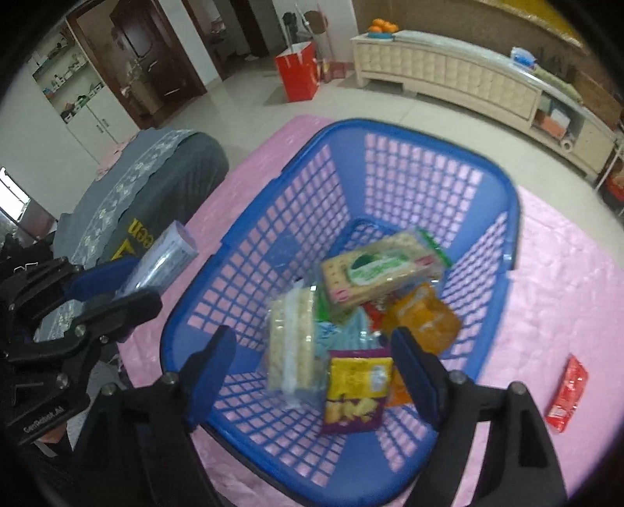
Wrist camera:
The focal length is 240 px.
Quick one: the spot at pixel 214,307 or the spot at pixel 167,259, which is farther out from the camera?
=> spot at pixel 214,307
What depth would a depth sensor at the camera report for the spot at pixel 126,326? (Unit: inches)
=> 3.3
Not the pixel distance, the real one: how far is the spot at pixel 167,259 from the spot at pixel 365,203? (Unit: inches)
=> 8.9
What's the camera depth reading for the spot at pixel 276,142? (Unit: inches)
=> 15.8
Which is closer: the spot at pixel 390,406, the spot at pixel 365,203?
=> spot at pixel 390,406
